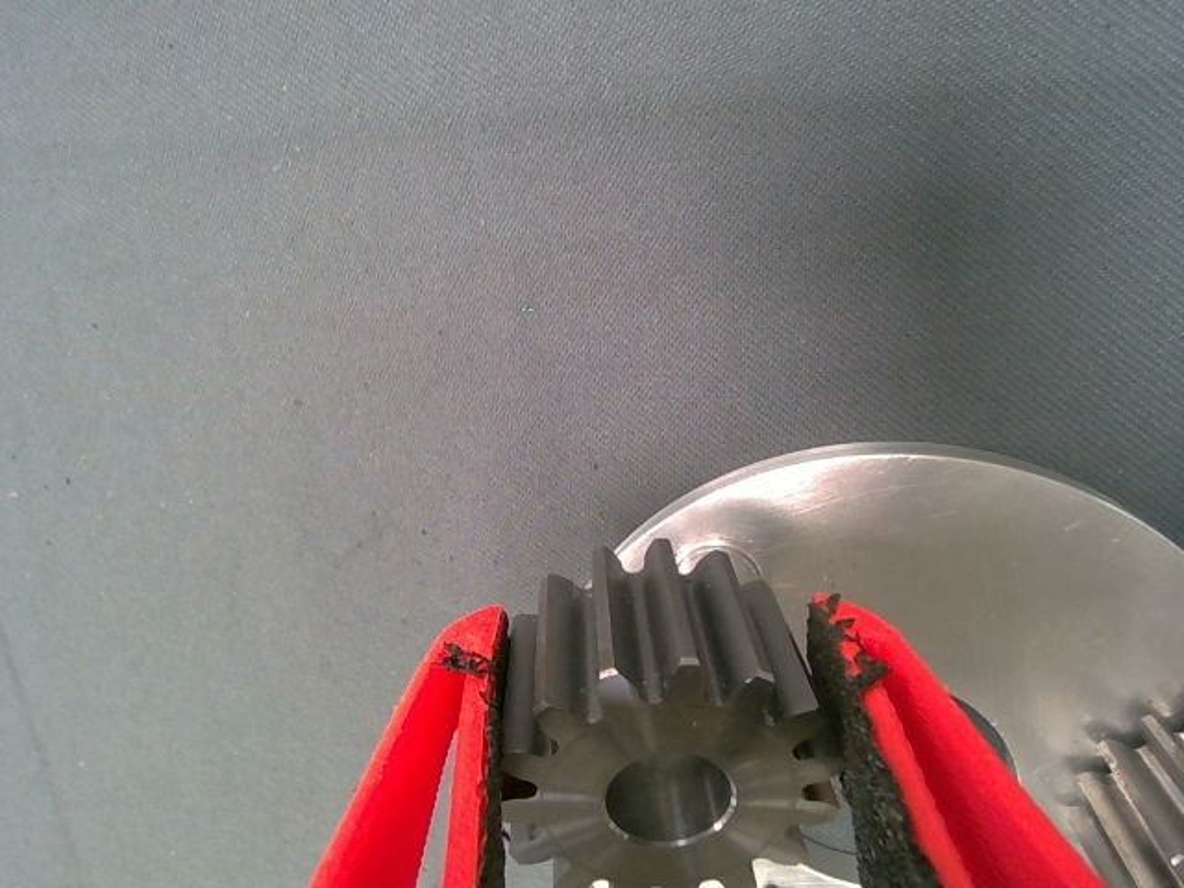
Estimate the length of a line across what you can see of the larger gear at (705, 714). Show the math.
Real size: about 3.5 cm
Endpoints: (505, 714), (818, 714)
Size in pixels = 818 - 505 = 313 px
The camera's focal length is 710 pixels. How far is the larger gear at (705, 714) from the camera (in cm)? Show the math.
Distance = focal length * real size / size in pixels = 710 * 3.5 / 313 = 7.9 cm
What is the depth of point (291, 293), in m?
0.138
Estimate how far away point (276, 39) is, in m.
0.126
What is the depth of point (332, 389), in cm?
14.2
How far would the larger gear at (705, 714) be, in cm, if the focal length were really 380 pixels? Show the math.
Distance = focal length * real size / size in pixels = 380 * 3.5 / 313 = 4.2 cm
